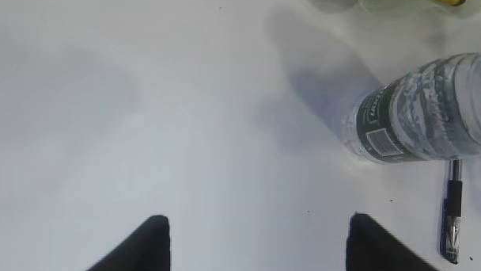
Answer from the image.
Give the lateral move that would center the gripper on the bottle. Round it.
I need to move sideways to line up with the bottle, and the move is 9 cm right.

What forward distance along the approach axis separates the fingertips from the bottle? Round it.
For the fingertips to be even with the bottle, the arm must advance 11 cm.

